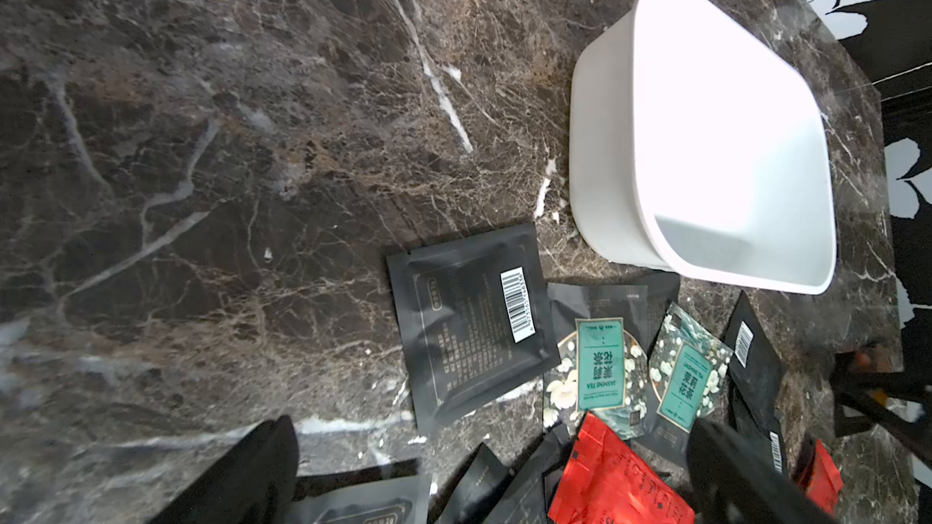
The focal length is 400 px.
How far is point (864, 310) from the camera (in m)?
0.514
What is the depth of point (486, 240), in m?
0.212
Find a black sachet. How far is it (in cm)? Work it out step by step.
Location: (471, 319)
Opposite edges: (457, 240), (491, 400)
Size in pixels = √((491 - 457)² + (400 - 240)²) = 164 px
True size ≈ 7.9 cm
Distance = focal length · true size / size in pixels = 400 · 7.9 / 164 = 19.3 cm
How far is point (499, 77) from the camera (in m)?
0.234
